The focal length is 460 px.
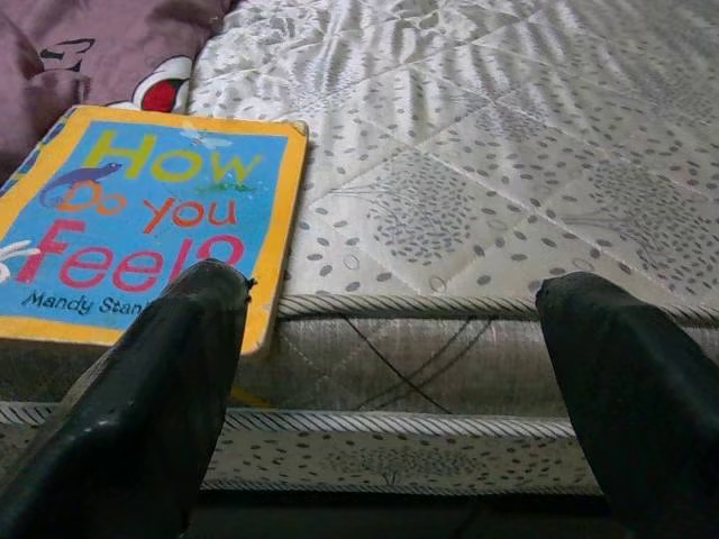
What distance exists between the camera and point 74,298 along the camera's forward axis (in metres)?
0.220

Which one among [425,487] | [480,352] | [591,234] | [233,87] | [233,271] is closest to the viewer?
[233,271]

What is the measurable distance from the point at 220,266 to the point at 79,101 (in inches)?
12.54

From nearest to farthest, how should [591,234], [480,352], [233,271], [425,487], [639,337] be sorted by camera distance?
1. [639,337]
2. [233,271]
3. [480,352]
4. [591,234]
5. [425,487]

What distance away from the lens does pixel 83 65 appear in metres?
0.367

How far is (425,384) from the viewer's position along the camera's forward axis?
0.246m

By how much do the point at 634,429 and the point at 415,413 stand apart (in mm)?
198

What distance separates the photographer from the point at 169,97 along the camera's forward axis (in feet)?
1.184

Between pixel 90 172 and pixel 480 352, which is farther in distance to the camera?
pixel 90 172

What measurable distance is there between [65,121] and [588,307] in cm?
35.3

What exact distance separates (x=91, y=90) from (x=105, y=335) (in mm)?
230

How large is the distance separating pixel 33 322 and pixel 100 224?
0.067m

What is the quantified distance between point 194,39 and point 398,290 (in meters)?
0.346

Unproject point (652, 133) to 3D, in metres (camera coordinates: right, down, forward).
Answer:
(0.230, -0.106, 0.360)

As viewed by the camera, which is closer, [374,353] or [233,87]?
[374,353]

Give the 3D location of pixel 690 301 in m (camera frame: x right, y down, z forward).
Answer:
(0.178, 0.018, 0.247)

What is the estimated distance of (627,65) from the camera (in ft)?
1.458

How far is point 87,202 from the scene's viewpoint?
26.5 cm

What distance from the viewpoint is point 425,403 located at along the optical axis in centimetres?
25.2

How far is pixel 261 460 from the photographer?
0.312 m

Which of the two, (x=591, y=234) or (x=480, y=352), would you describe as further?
(x=591, y=234)

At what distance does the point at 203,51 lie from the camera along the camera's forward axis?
17.62 inches

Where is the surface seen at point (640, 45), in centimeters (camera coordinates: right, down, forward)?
(29.5, -23.4, 48.1)
